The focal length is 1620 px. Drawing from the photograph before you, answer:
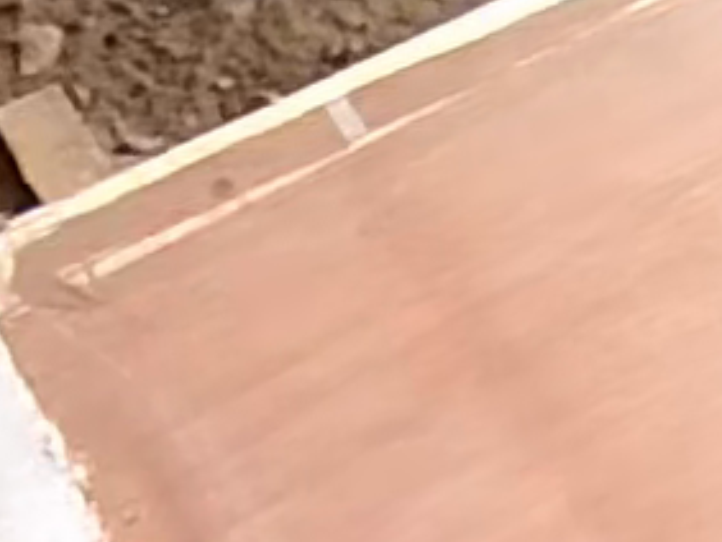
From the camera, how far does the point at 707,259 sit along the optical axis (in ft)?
1.665

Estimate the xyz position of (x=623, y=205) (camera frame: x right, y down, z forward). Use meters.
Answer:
(0.083, -0.021, 0.512)

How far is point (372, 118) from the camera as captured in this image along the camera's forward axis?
533mm

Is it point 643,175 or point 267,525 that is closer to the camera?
point 267,525

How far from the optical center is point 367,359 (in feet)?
1.619

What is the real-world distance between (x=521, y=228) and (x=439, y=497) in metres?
0.091

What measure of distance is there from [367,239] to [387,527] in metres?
0.093

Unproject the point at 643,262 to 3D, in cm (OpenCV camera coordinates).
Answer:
(8.7, -0.3, 50.4)

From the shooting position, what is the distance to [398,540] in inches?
18.38

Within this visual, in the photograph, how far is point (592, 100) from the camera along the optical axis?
53.1 centimetres

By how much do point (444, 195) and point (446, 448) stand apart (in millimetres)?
84

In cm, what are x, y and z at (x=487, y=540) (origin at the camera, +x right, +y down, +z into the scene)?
(3.6, 7.7, 46.6)

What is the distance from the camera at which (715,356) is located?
492mm

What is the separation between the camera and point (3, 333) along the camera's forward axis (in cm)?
49.2

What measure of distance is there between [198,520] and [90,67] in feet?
1.009

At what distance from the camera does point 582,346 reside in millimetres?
491

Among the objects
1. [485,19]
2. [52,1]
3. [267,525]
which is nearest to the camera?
[267,525]

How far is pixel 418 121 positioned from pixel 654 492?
14.1cm

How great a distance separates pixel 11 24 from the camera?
2.384 feet

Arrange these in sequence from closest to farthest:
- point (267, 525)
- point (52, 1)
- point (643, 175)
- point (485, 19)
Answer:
point (267, 525)
point (643, 175)
point (485, 19)
point (52, 1)

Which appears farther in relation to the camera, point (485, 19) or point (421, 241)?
point (485, 19)

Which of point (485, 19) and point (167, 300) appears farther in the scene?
point (485, 19)
